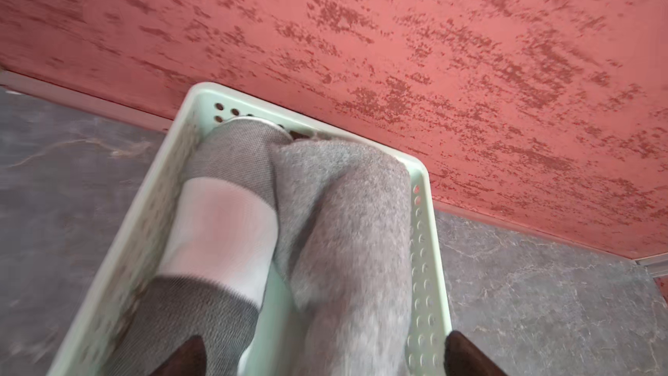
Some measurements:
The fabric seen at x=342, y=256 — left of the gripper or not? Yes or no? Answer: No
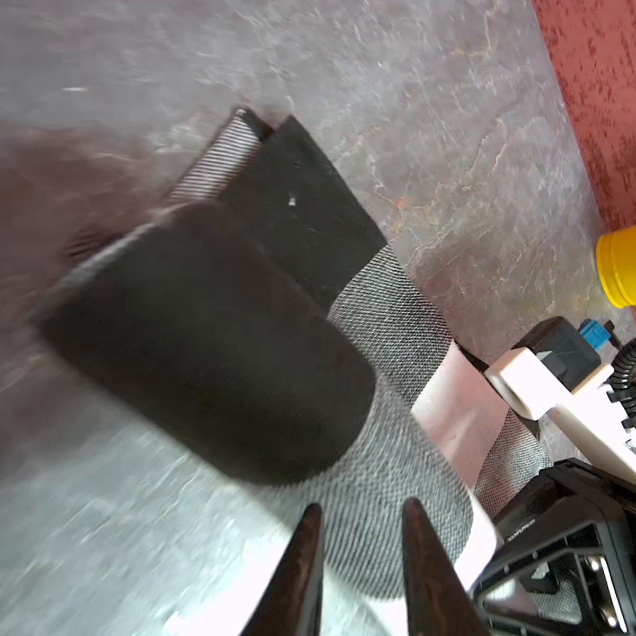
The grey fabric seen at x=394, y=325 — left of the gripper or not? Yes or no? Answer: No
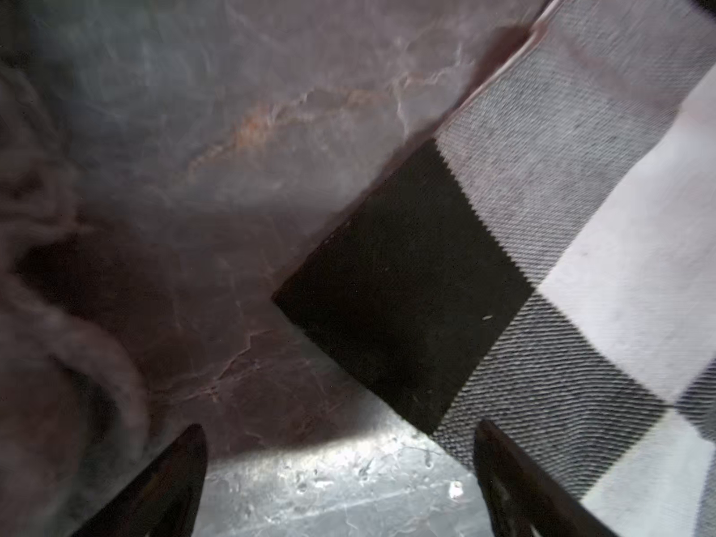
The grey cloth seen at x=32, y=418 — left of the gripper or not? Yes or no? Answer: Yes
